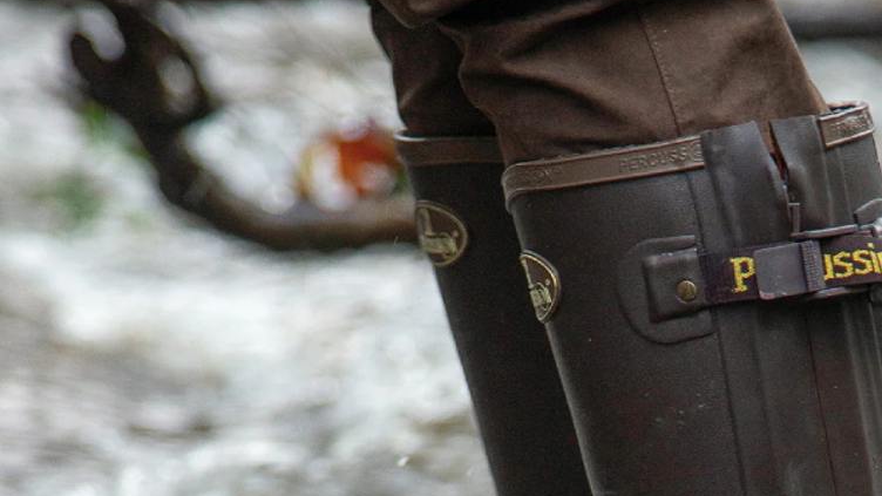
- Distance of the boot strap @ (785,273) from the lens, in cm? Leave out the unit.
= 115
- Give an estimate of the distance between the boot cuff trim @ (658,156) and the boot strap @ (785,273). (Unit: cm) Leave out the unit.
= 7
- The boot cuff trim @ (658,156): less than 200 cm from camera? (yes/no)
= yes
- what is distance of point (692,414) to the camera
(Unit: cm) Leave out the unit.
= 117
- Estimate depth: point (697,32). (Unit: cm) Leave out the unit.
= 115
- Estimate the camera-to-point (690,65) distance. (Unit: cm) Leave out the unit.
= 115
